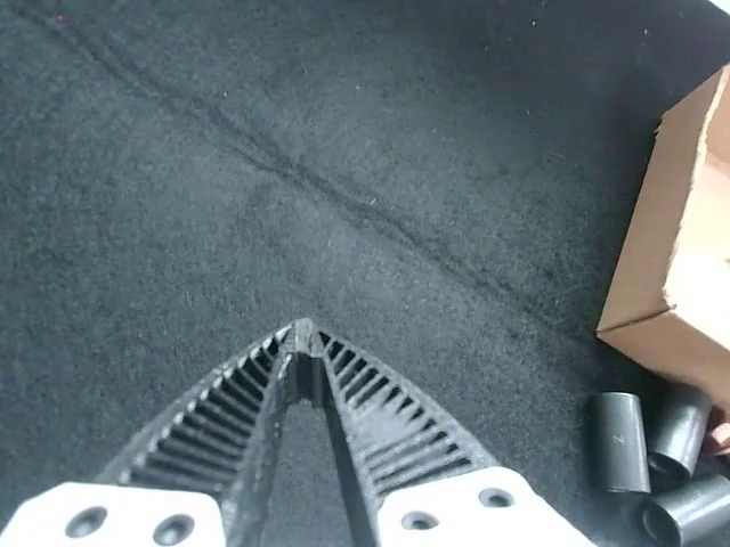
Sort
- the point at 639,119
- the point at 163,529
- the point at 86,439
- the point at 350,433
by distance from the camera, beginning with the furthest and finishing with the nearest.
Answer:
the point at 639,119
the point at 86,439
the point at 350,433
the point at 163,529

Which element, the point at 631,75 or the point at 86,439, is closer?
the point at 86,439

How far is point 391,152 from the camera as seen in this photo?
0.699 feet

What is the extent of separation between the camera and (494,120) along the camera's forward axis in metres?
0.239

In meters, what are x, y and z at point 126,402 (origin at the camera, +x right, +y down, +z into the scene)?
(-0.065, 0.039, 0.147)

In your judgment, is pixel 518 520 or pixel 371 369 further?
pixel 371 369

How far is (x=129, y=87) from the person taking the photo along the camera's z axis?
18.7 cm

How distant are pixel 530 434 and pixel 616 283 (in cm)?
7.9

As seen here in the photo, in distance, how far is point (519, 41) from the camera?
267mm

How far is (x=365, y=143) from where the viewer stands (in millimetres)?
210

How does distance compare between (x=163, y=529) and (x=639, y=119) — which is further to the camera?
(x=639, y=119)

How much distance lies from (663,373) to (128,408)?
191 mm

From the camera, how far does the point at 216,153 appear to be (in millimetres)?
188

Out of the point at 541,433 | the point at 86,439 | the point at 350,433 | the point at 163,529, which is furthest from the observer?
the point at 541,433

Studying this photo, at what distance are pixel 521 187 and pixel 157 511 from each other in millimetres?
198

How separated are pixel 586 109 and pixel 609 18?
82 millimetres

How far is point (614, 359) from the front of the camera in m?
0.206

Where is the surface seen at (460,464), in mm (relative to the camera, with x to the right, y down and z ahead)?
(18, 33, 87)

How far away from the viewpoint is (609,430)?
18.2 centimetres

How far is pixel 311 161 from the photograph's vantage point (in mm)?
199

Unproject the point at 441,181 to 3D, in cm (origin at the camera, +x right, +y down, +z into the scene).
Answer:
(3.6, -3.5, 21.5)

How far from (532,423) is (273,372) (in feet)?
0.371

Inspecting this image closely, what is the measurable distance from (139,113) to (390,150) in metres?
0.096
